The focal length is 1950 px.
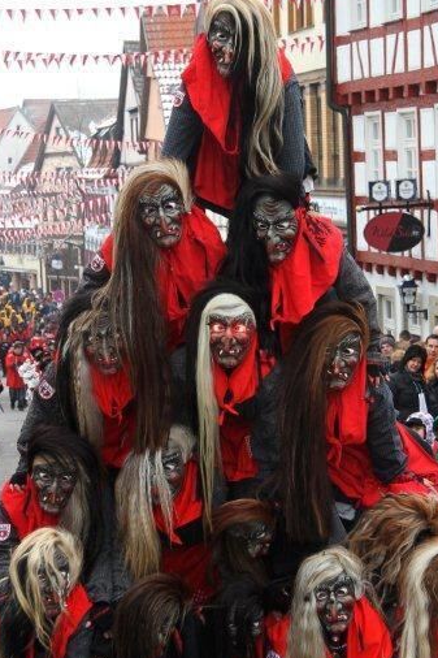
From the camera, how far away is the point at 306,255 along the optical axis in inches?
312

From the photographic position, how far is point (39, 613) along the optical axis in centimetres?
772

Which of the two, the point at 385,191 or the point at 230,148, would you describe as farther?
the point at 385,191

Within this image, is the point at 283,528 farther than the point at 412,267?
No

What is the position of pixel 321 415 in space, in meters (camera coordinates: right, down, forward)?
(0.41, 0.34, 7.71)

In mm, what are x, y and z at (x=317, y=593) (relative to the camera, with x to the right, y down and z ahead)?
(375, 1005, 7424)

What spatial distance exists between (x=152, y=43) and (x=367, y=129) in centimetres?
2417

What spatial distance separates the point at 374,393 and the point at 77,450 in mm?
1235

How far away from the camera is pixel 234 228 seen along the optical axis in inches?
314

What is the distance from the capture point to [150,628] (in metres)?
7.56

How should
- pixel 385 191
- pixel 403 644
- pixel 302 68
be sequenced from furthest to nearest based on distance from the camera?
pixel 302 68
pixel 385 191
pixel 403 644

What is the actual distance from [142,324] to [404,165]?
69.4 ft

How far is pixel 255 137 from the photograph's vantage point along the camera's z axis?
8138 millimetres

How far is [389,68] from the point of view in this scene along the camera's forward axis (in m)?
28.6

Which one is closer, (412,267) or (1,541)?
(1,541)

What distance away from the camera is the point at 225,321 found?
770cm

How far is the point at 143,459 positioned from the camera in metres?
7.85

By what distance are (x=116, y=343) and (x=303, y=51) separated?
26.7 meters

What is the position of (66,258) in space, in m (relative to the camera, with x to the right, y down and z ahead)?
(-5.97, -2.78, 76.48)

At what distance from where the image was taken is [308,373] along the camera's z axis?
304 inches

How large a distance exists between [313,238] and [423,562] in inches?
54.4

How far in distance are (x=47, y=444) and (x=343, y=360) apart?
1250 mm

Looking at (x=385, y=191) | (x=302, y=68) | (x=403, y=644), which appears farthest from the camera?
(x=302, y=68)
